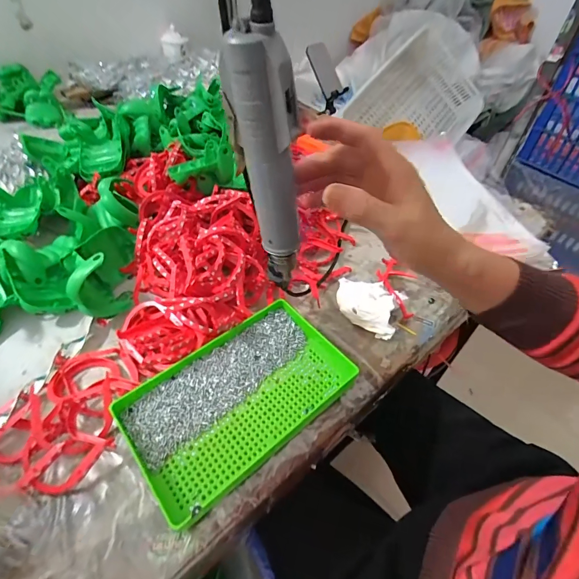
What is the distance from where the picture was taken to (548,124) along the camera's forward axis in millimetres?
1240

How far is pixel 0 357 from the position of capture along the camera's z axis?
1.513 feet

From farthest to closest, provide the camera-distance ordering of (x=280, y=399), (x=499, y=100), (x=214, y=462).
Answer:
(x=499, y=100)
(x=280, y=399)
(x=214, y=462)

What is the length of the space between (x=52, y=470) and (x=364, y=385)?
1.187 feet

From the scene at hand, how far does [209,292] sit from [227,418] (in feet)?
0.578

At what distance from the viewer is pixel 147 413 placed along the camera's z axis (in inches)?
15.45

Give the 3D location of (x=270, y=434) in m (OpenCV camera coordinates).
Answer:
(-0.021, 0.162, 0.396)

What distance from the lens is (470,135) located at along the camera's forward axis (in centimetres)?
159.8

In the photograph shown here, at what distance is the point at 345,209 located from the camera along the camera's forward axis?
0.245 m

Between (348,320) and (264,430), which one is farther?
(348,320)

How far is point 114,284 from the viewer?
55.4 cm

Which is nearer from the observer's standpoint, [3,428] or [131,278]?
[3,428]

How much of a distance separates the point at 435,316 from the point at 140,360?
40.9 cm

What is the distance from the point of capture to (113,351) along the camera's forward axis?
467 millimetres

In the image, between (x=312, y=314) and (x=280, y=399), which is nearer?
(x=280, y=399)

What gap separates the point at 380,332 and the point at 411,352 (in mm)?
49

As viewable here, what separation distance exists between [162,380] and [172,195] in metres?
0.304

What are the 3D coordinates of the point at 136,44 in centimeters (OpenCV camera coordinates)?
(-55.4, -88.8, 129.0)

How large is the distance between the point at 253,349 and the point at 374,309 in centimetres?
17.7

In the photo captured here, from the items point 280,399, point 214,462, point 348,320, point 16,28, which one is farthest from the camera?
point 16,28

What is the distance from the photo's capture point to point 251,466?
0.376 meters

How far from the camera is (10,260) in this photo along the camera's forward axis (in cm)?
49.1

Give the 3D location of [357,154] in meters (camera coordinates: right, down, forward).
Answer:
(0.052, -0.104, 0.272)
